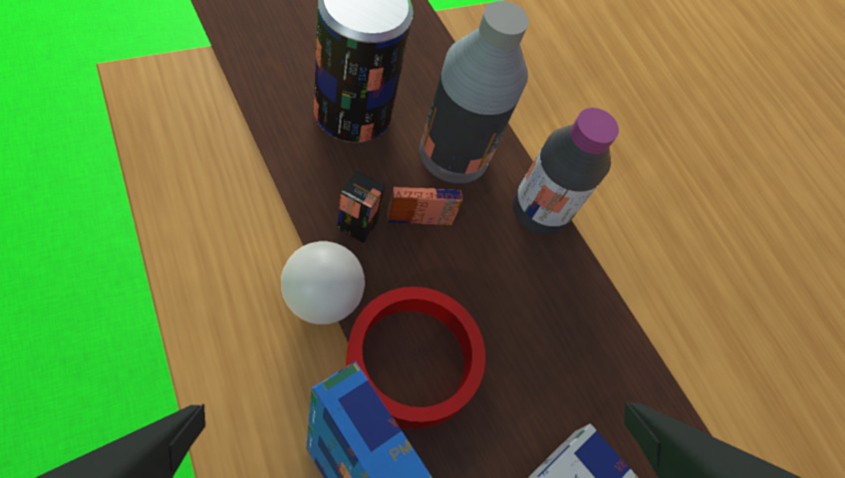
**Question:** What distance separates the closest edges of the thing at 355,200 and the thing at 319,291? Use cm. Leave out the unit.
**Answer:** 2.7

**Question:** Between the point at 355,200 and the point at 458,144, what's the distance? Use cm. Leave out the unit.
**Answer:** 9.7

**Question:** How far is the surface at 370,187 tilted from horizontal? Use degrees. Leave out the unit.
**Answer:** 0

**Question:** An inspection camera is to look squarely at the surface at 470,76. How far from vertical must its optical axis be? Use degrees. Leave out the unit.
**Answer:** 60

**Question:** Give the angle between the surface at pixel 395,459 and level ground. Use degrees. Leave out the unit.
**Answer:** 0

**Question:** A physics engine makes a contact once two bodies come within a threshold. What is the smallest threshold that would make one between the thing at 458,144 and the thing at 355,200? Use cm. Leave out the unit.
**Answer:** 6.9

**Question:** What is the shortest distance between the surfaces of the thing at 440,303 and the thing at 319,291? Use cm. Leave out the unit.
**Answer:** 0.5

